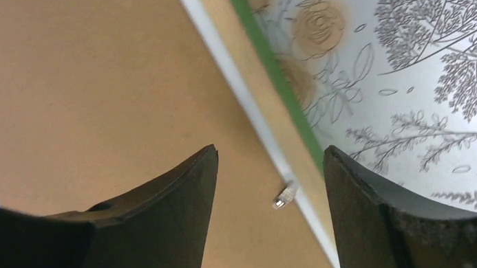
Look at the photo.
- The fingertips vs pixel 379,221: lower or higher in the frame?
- Higher
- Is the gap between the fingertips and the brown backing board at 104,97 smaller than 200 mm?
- Yep
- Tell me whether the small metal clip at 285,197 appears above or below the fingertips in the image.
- Below
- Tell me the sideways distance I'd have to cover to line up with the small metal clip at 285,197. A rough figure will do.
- Right by 11 mm
